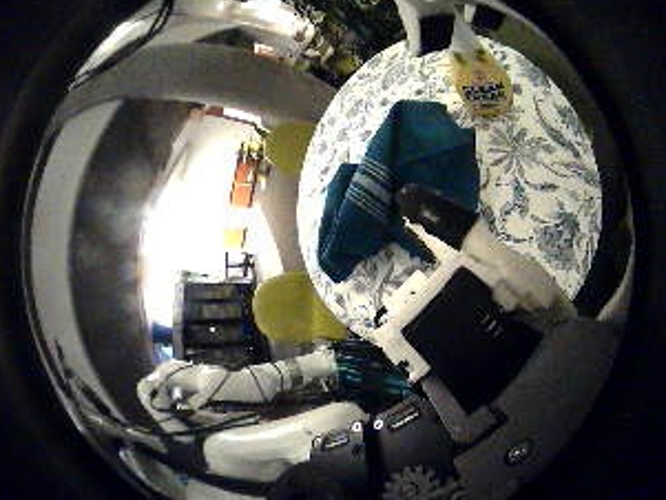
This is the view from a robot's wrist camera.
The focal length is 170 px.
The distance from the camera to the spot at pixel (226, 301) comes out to 10.8 ft.
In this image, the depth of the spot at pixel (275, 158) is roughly 4.0 ft.
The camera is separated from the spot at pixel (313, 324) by 3.7 ft.
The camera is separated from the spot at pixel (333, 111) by 1.9 ft.
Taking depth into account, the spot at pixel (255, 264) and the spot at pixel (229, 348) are 7.5 ft apart.
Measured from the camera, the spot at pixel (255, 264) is 14.4 ft away.
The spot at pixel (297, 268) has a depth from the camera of 7.9 ft.
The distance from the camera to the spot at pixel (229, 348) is 9.2 ft.
